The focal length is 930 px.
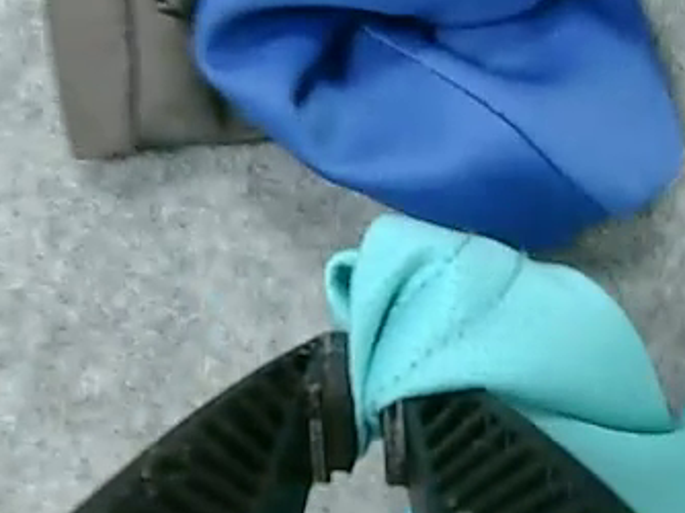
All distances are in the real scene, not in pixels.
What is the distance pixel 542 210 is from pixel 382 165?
1.38 inches

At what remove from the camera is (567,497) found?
0.322ft

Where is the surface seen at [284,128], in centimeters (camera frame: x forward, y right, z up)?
(16.4, -1.0, 2.3)

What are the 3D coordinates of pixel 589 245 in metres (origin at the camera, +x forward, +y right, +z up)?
(0.205, 0.055, 0.002)

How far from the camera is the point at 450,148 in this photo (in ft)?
0.56

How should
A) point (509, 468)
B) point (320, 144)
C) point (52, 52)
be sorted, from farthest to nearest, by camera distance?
point (52, 52)
point (320, 144)
point (509, 468)

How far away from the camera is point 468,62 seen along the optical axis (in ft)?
0.58

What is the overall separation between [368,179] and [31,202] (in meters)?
0.07

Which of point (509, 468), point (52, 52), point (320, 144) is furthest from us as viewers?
point (52, 52)

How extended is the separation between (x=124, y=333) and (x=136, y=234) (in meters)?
0.02

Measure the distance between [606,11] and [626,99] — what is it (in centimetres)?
2.0

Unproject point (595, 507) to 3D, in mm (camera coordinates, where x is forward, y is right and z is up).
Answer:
(96, 26, -26)

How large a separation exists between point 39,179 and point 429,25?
0.09 meters

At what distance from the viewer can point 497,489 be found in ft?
0.33

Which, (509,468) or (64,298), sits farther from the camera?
(64,298)

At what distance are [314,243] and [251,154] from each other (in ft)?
0.08

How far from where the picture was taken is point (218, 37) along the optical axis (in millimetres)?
164

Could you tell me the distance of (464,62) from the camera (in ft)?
0.58

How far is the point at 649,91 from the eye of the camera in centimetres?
18.4

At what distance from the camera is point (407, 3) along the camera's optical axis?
0.17 m

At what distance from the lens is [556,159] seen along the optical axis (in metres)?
0.17
